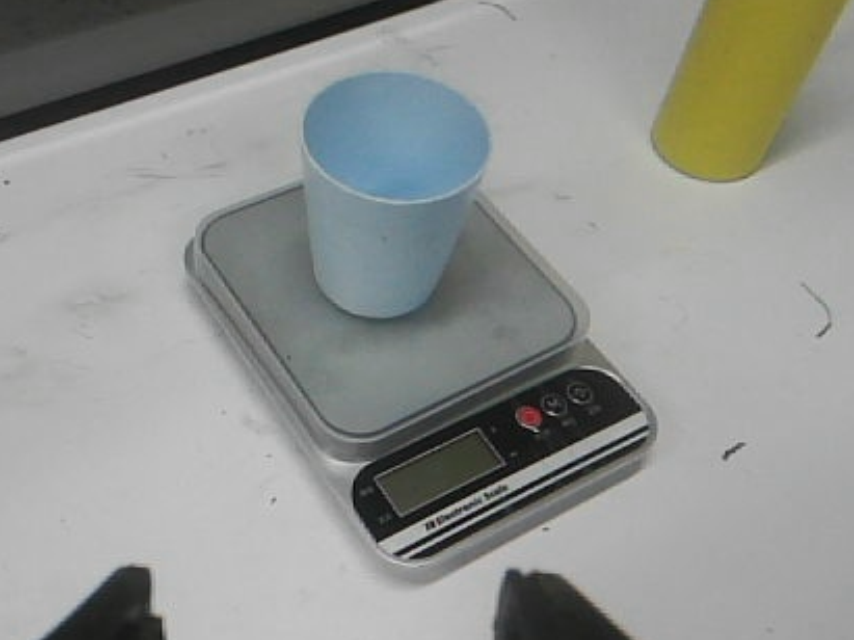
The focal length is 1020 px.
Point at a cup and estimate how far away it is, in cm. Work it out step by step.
Position in the image: (395, 146)
Edge pixels: (395, 73), (395, 316)
Size in pixels = 316 - 73 = 243 px
Real size ≈ 9.9 cm
Distance = focal length · real size / size in pixels = 1020 · 9.9 / 243 = 41.6 cm
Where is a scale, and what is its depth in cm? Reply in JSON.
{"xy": [470, 416], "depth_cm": 43.8}
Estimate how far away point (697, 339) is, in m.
0.51
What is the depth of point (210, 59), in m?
0.60
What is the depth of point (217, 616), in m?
0.40
